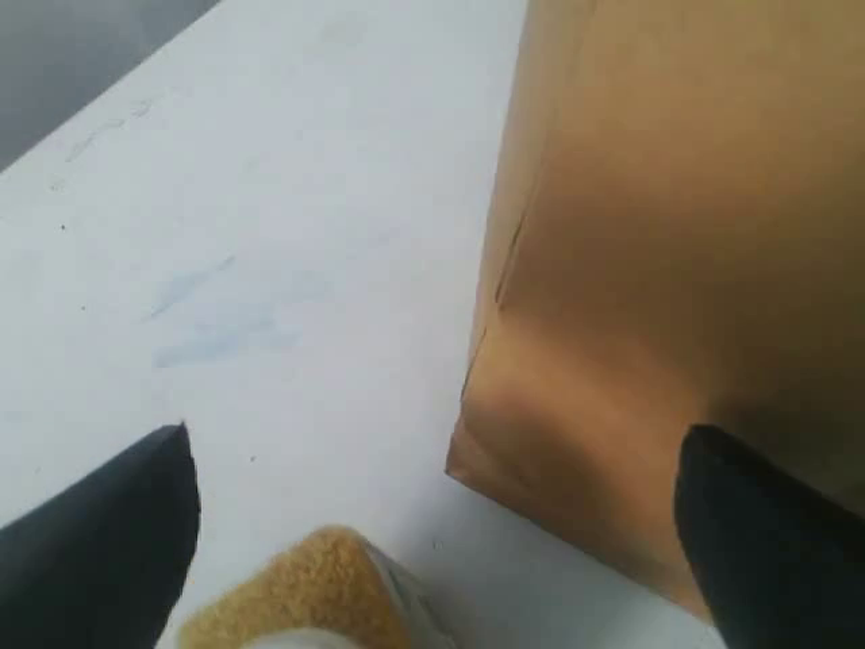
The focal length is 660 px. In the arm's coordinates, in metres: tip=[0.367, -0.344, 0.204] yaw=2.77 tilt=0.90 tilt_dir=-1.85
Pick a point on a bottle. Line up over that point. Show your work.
Bottle: at (311, 595)
Where the gripper would land: (487, 598)
Offset right in the image ≈ -0.037 m
Offset up in the image ≈ -0.013 m
Image right, in the arm's axes = (cos(yaw), sin(yaw)) = (cos(2.77), sin(2.77)) = (-0.932, 0.363)
Image up, in the arm's axes = (-sin(yaw), cos(yaw)) = (-0.363, -0.932)
Move = offset right × image right + offset up × image up = -0.037 × (-0.932, 0.363) + (-0.013) × (-0.363, -0.932) = (0.039, -0.001) m
New position = tip + move = (0.367, -0.344) + (0.039, -0.001) = (0.406, -0.345) m
Distance to move = √(0.039² + (-0.001)²) = 0.039 m
Lined up before moving (within 0.02 m)? 0.039 ≥ 0.02, so no
